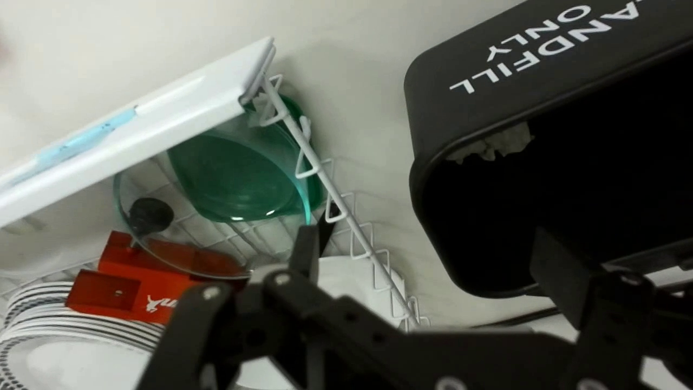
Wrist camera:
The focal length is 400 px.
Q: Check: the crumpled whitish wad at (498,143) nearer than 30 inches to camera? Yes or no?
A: yes
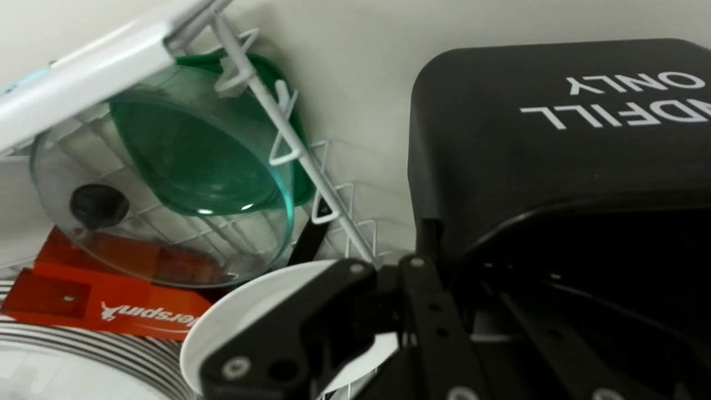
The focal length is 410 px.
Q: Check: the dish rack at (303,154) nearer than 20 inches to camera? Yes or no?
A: yes
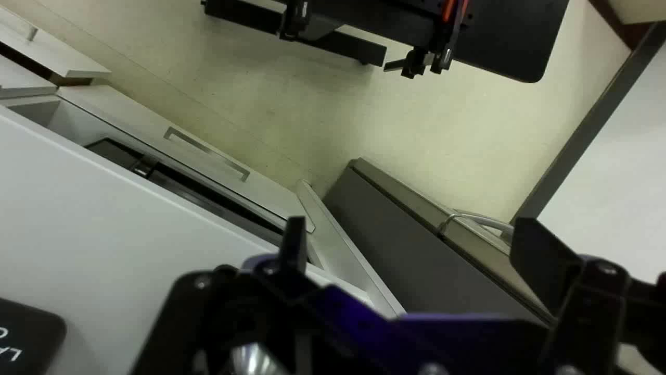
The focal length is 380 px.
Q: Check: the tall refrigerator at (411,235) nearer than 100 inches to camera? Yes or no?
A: yes
